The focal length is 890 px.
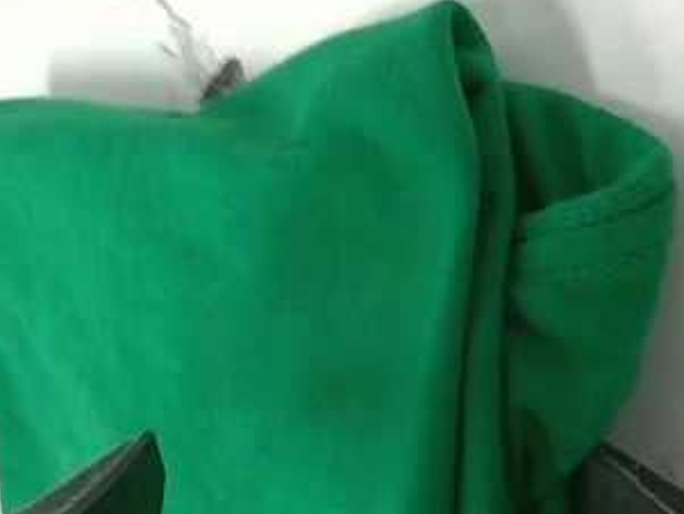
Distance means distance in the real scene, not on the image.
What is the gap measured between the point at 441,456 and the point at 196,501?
0.216 feet

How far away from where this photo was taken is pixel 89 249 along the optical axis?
18.1 centimetres

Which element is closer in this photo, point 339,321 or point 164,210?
point 339,321

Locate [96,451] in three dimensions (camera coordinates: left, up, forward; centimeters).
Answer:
(5.5, -4.4, 19.9)

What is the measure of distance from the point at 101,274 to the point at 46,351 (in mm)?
35

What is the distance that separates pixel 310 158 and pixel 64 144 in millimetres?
65

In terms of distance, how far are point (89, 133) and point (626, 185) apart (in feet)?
0.352

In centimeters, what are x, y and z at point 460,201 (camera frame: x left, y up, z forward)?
(-1.7, 0.8, 12.6)

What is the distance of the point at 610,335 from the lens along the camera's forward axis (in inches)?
4.93

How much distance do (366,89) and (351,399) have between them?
1.90 inches

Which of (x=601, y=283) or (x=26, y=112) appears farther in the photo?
(x=26, y=112)

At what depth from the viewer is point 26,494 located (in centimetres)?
24.5

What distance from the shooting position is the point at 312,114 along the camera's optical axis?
0.146 metres

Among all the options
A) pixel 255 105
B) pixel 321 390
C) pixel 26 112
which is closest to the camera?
pixel 321 390

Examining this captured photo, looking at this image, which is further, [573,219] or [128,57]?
[128,57]

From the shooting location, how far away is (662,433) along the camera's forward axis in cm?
13.8

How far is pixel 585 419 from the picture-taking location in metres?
0.128

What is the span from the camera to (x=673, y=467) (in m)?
0.137

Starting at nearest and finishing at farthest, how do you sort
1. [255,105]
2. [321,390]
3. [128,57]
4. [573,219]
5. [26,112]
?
[573,219]
[321,390]
[255,105]
[26,112]
[128,57]

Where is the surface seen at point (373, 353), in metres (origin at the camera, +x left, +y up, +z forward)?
(-0.005, -0.015, 0.138)

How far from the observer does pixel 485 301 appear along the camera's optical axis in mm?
127

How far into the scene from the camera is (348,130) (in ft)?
0.454

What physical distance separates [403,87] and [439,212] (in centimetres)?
1.9
